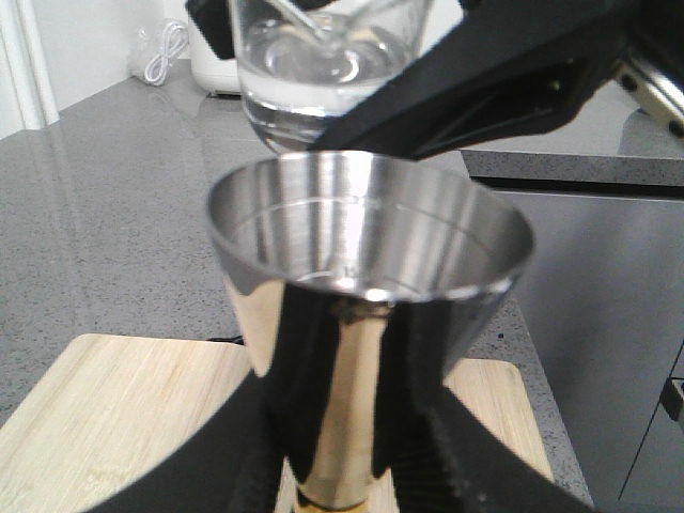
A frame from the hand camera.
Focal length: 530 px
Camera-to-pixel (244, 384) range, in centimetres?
8.5 centimetres.
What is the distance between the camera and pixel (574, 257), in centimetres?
80.8 centimetres.
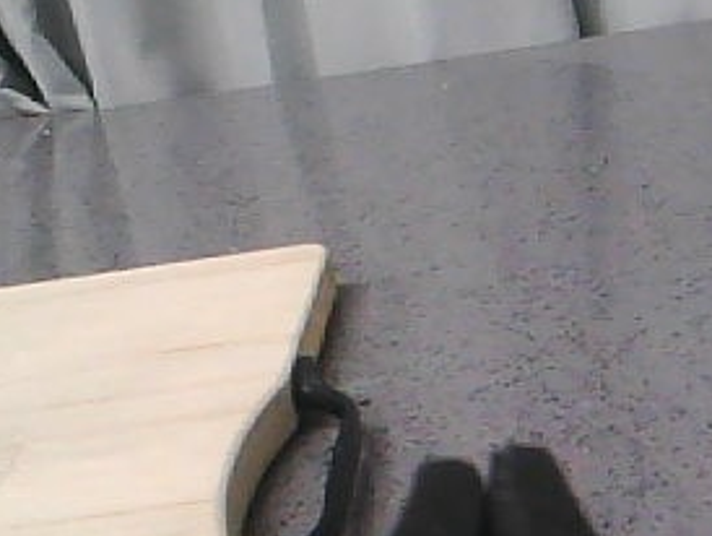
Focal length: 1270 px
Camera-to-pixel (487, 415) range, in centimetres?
35.7 centimetres.
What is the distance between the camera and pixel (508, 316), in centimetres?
41.4 centimetres.
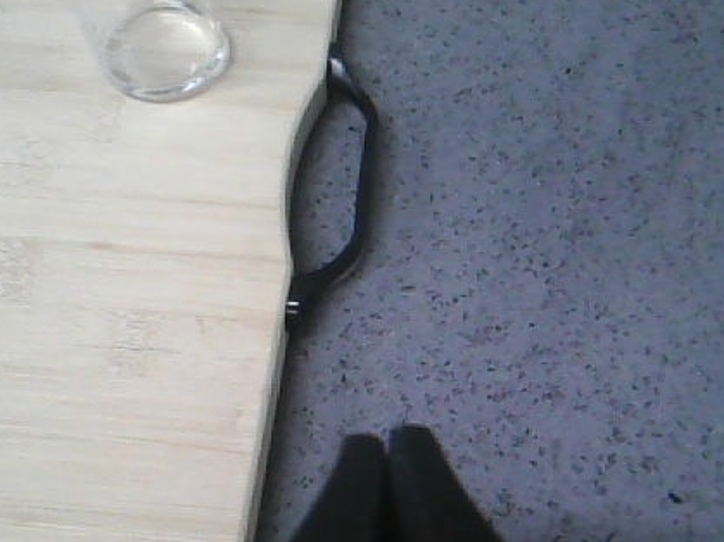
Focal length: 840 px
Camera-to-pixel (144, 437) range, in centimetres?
24.0 centimetres.
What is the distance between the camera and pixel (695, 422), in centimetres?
25.8 centimetres.
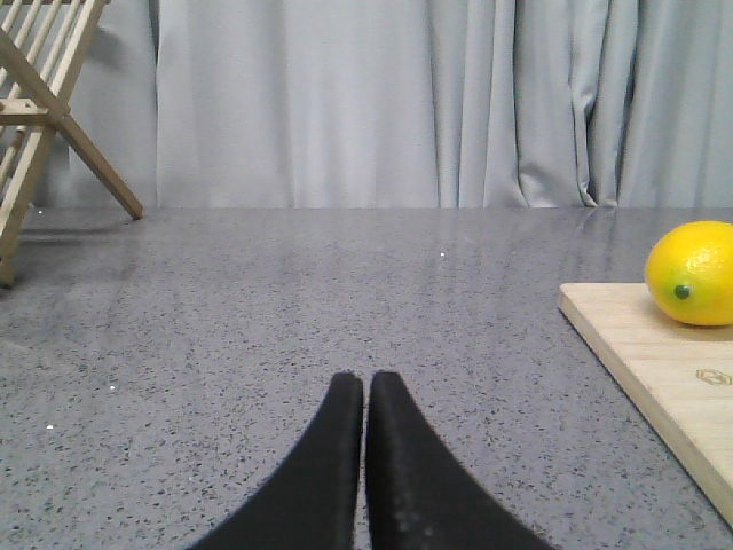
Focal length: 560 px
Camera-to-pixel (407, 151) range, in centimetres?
73.1 centimetres.
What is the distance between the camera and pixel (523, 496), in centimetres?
23.9 centimetres.
